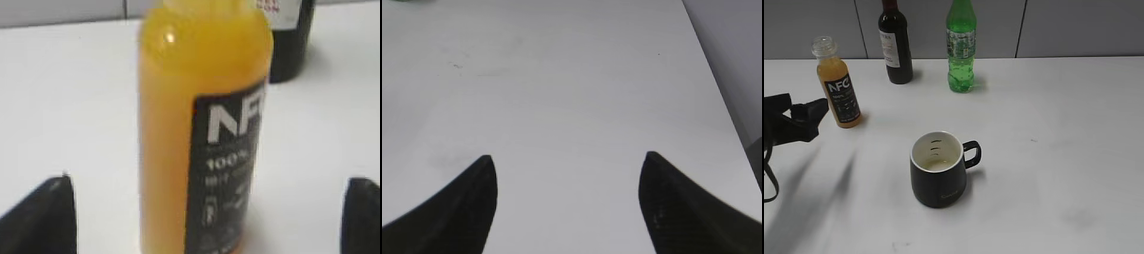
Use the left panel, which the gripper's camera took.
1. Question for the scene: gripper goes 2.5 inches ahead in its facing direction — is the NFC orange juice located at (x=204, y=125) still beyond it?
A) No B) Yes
B)
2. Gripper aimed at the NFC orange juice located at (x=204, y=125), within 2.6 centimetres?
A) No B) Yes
B)
